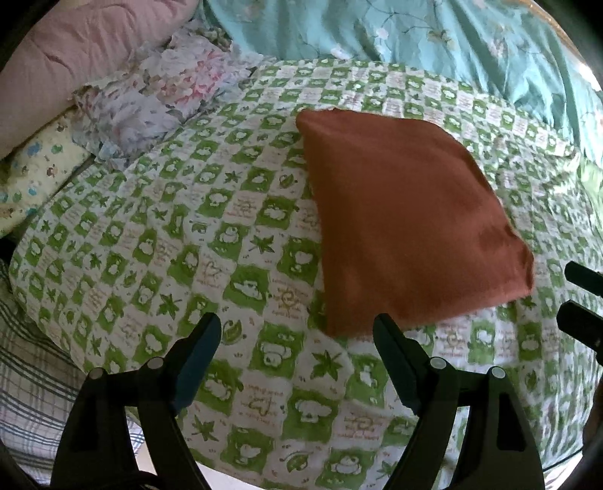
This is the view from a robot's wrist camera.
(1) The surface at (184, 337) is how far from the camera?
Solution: About 18.2cm
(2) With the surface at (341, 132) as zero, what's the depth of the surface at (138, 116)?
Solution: About 5.0cm
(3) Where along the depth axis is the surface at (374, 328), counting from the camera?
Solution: About 11.3cm
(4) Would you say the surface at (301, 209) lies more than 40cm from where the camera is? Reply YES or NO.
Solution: NO
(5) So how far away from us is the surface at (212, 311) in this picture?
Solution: About 19.2cm
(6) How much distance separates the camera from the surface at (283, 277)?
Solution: About 20.9cm
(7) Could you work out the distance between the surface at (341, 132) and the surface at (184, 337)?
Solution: About 28.7cm
